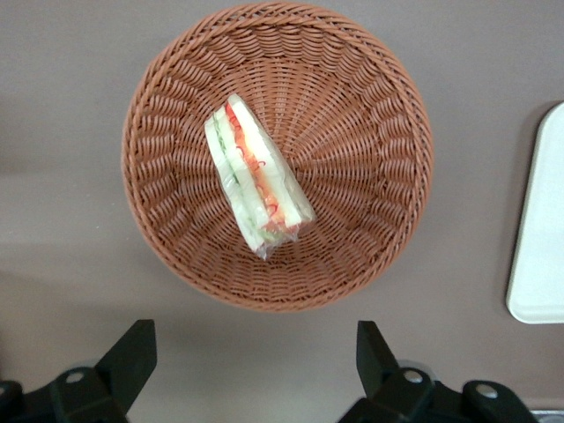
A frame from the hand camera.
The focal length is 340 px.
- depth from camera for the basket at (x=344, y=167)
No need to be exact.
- 36 cm.
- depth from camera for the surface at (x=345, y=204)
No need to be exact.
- 37 cm.
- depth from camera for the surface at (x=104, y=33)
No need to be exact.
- 33 cm.
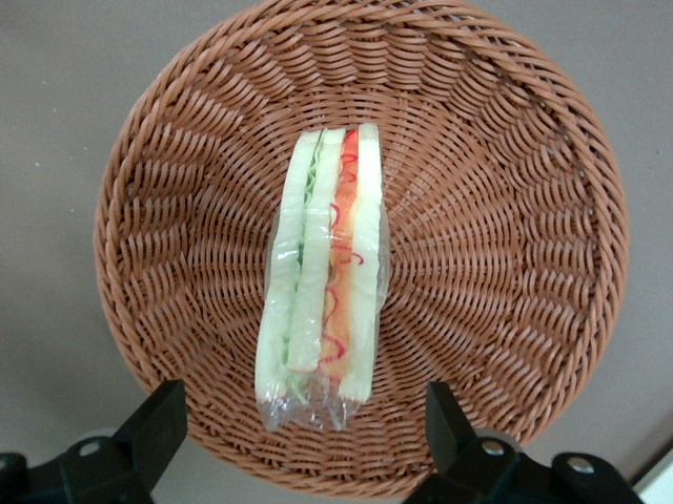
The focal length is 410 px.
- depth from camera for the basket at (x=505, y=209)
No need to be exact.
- 25 cm.
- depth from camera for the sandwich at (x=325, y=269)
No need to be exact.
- 18 cm.
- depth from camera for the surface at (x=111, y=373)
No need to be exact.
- 31 cm.
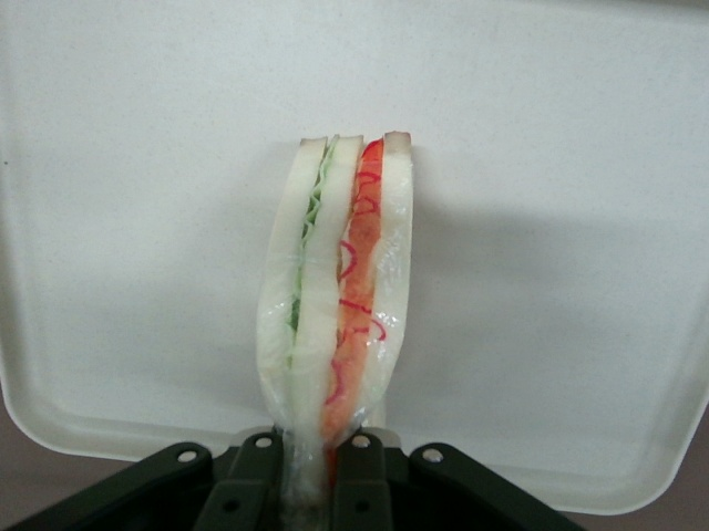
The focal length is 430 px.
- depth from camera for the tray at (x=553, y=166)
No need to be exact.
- 20 cm.
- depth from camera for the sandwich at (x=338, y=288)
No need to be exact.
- 13 cm.
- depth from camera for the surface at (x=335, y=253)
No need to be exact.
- 13 cm.
